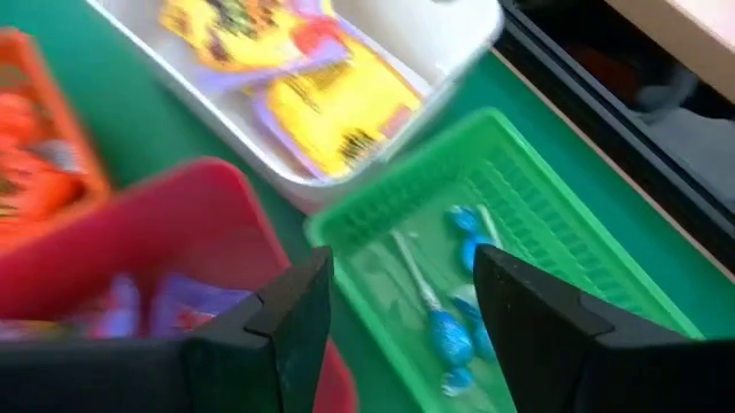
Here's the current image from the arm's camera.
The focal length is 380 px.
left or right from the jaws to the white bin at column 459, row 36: Right
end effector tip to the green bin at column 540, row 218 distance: 11.6 centimetres
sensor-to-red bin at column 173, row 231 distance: 19.1 centimetres
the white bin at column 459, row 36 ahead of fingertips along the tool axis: 11.9 centimetres
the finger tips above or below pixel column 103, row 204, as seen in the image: Below
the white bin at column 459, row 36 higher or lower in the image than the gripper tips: Higher
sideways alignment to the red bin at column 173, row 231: Left by 10.9 centimetres
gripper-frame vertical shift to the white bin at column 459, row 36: Up by 7.0 centimetres
